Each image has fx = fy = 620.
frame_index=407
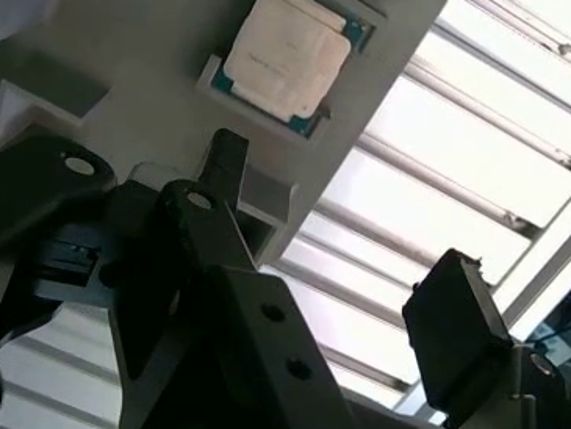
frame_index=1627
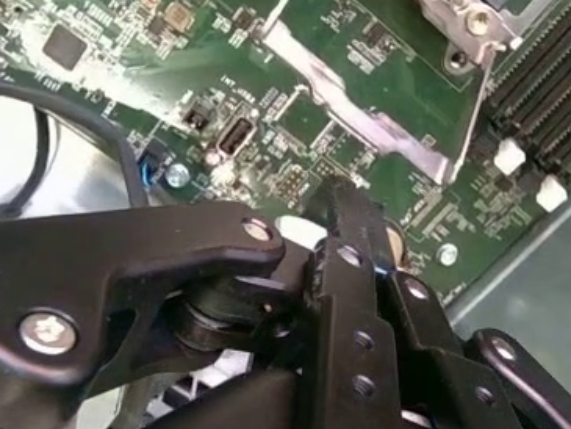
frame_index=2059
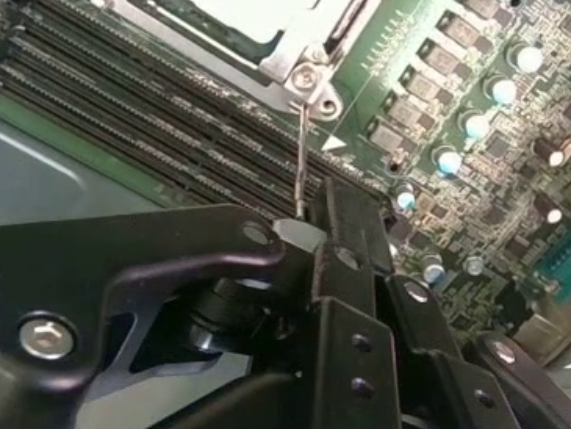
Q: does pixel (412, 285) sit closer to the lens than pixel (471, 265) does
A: Yes
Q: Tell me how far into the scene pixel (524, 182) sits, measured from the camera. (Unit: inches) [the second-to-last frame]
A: 7.8 inches
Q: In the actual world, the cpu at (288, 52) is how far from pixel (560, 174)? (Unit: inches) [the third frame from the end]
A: 5.8 inches
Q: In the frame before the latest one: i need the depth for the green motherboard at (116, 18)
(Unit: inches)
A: 7.8 inches
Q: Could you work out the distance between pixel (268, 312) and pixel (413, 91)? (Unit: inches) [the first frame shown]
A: 8.5 inches
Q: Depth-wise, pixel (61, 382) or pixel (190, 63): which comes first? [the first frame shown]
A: Pixel (190, 63)
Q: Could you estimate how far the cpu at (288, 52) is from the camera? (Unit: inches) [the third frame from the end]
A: 10.1 inches
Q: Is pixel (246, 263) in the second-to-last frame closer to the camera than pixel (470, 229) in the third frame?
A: Yes
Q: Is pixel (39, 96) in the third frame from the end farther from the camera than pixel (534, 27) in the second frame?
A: Yes
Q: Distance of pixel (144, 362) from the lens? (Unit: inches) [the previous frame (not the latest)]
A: 4.0 inches
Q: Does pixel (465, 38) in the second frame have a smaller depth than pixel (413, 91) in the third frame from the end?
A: Yes
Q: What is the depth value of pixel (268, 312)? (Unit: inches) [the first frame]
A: 3.5 inches
